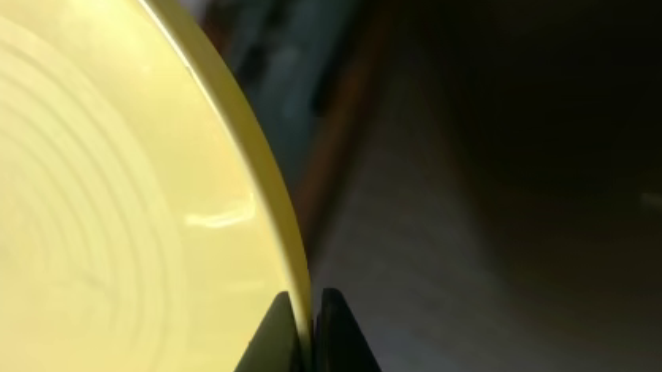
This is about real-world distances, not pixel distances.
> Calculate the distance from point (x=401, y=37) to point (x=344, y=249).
roughly 0.163 m
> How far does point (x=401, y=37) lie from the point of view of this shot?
roughly 0.384 m
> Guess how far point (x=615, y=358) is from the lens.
roughly 0.263 m
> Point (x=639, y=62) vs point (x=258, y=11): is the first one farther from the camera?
no
